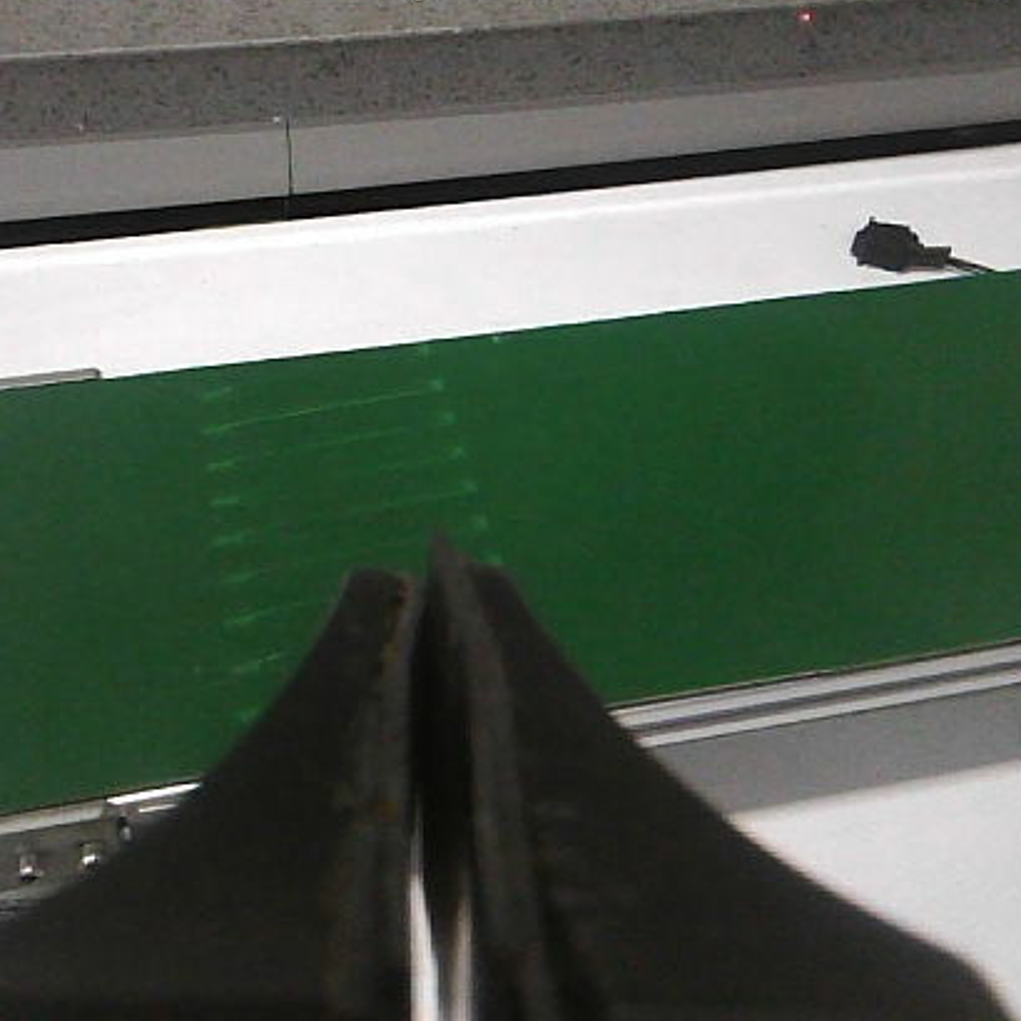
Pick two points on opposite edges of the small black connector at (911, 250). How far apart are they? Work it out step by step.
Real size ≈ 6.0 cm
Endpoints: (855, 239), (979, 264)
Apparent size = √((979 - 855)² + (264 - 239)²) = 126 px
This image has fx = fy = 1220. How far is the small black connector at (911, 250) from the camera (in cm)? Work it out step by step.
Distance = focal length × real size / apparent size = 1220 × 6.0 / 126 = 58.1 cm
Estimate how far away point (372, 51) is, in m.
0.528
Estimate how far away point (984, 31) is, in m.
0.588
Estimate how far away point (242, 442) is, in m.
0.385
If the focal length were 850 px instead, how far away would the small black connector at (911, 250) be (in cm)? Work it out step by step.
Distance = focal length × real size / apparent size = 850 × 6.0 / 126 = 40.5 cm
